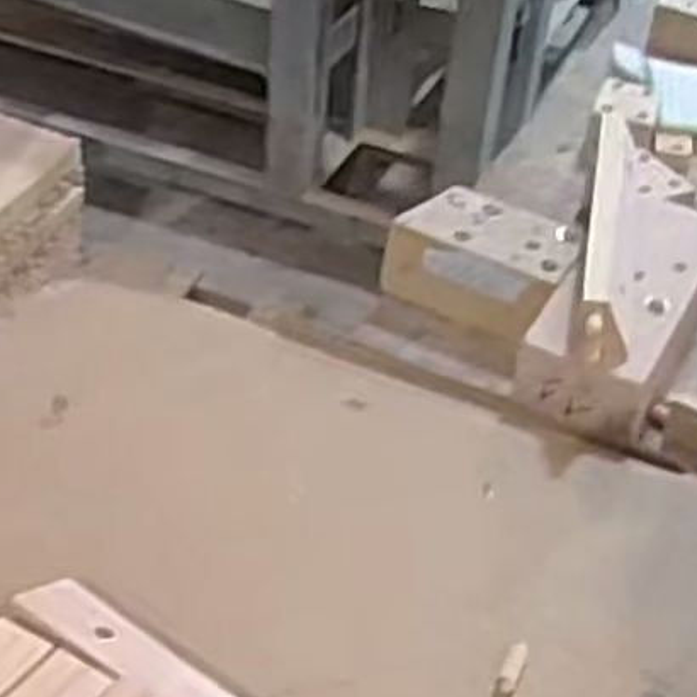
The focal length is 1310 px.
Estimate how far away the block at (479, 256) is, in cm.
94.9
